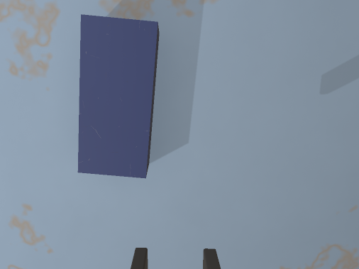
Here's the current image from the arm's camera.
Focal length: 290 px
The block at (116,95) left of the gripper? Reply YES or NO.

YES

Distance of the block at (116,95) from the lens? Answer in a sentence.

The camera is 21.2 centimeters from the block at (116,95).

